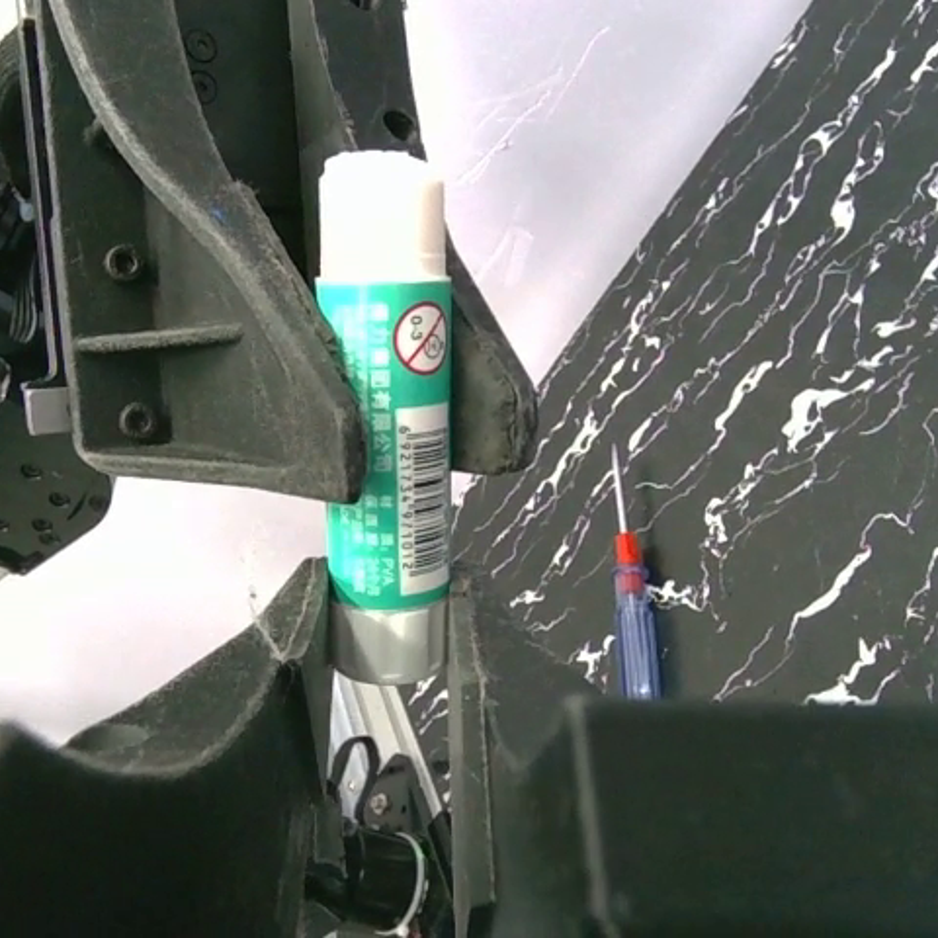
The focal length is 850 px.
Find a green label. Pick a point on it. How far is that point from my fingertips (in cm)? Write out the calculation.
Where the fingertips would meet: pixel (394, 578), depth ≈ 14.9 cm
Green label: pixel (387, 317), depth ≈ 11.4 cm
Ahead = object depth - fingertip depth = 11.4 - 14.9 = -3.5 cm
Right of the fingertips ≈ 0.1 cm
Down from the fingertips ≈ -3.9 cm
Distance = √(ahead² + right² + down²) = √((-3.5)² + 0.1² + (-3.9)²) = 5.2 cm
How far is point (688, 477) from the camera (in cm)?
54.0
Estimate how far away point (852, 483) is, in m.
0.444
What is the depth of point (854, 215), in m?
0.520
